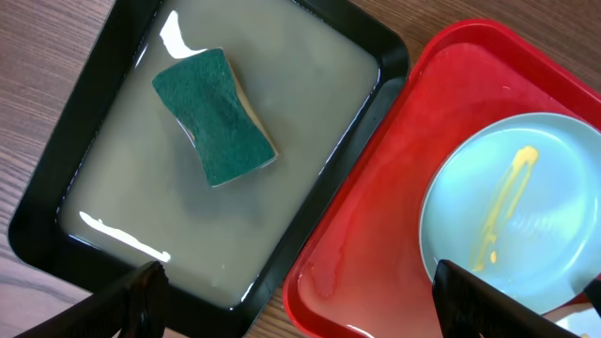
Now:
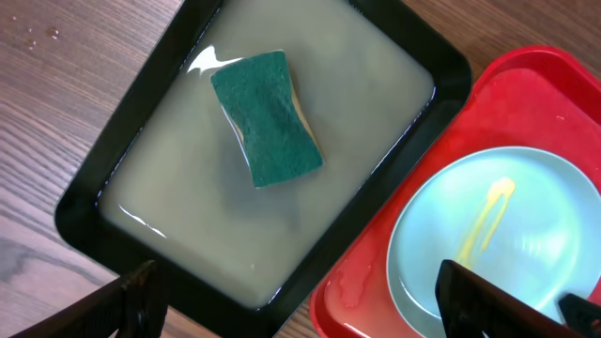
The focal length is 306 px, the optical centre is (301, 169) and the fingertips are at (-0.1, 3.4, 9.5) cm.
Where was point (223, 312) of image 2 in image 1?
[196, 314]
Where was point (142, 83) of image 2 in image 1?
[81, 92]
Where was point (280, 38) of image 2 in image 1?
[221, 37]
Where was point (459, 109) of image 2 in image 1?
[403, 89]
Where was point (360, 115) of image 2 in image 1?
[309, 105]
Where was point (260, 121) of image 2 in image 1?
[207, 120]
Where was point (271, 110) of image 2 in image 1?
[217, 108]
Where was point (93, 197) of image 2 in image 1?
[51, 214]
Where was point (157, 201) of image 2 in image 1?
[116, 210]
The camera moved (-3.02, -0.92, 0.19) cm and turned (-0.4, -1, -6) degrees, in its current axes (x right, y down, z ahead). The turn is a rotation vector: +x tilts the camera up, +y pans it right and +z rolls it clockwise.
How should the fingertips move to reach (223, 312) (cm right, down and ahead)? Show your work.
In image 1: (196, 314)
Lens distortion: small
With the camera's turn undone = (196, 314) rotated by (0.4, 1, 6) degrees = (188, 299)
Disparity in x = 188 - 223 = -35 px
Pixels from centre = 188 - 301 = -113 px
Depth = (focal length * move right - pixels from centre * move ahead) / disparity = (306 * (-3.02) - (-113) * 0.19) / (-35) = (-924.12 - (-21.47)) / (-35) = -902.65 / (-35) = 25.8 cm
Right of the camera = (x - centre x) * depth / focal length = (223 - 301) * 25.8 / 306 = -6.6 cm
Down from the camera = (y - centre y) * depth / focal length = (312 - 169) * 25.8 / 306 = 12.1 cm
From the fingertips = (right, down, depth) - fingertips = (-6.6, 12.1, 25.8) - (-0.1, 3.4, 9.5) = (-6.5, 8.7, 16.3) cm
Between the fingers? no
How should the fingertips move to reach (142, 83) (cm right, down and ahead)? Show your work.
In image 1: (81, 92)
Lens distortion: small
With the camera's turn undone = (81, 92) rotated by (0.4, 1, 6) degrees = (98, 69)
Disparity in x = 98 - 142 = -44 px
Pixels from centre = 98 - 301 = -203 px
Depth = (focal length * move right - pixels from centre * move ahead) / disparity = (306 * (-3.02) - (-203) * 0.19) / (-44) = (-924.12 - (-38.57)) / (-44) = -885.55 / (-44) = 20.1 cm
Right of the camera ~ -10.6 cm
Down from the camera ~ -5.7 cm
From the fingertips = (right, down, depth) - fingertips = (-10.6, -5.7, 20.1) - (-0.1, 3.4, 9.5) = (-10.5, -9.1, 10.6) cm
Between the fingers? no
